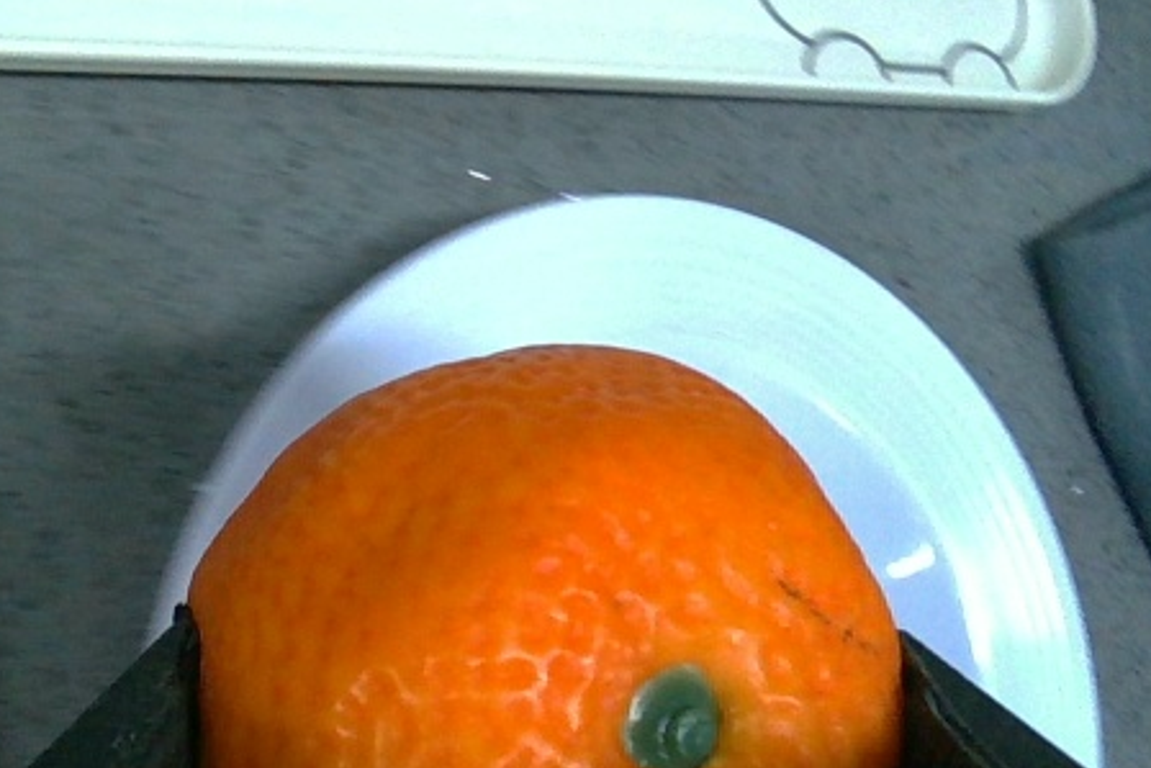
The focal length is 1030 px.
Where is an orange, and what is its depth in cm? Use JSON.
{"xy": [543, 699], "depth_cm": 7.6}
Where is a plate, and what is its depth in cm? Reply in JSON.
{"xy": [980, 517], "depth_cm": 23.7}
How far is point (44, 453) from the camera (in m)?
0.181
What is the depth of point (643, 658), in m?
0.078
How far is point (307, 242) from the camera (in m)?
0.210
